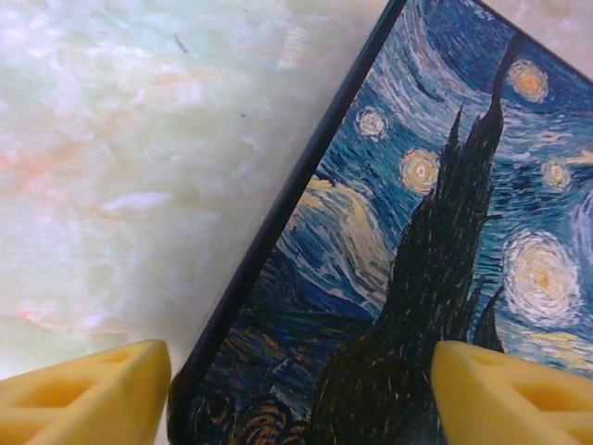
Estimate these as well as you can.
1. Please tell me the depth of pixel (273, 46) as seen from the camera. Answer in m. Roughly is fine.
Approximately 0.21 metres.
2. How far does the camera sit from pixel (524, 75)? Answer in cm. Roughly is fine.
Somewhere near 13 centimetres.
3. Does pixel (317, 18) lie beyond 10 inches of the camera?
No.
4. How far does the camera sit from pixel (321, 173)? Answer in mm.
That's 107 millimetres.
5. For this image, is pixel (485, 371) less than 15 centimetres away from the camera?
Yes.
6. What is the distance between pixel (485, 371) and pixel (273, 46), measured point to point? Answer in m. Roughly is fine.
It's about 0.19 metres.
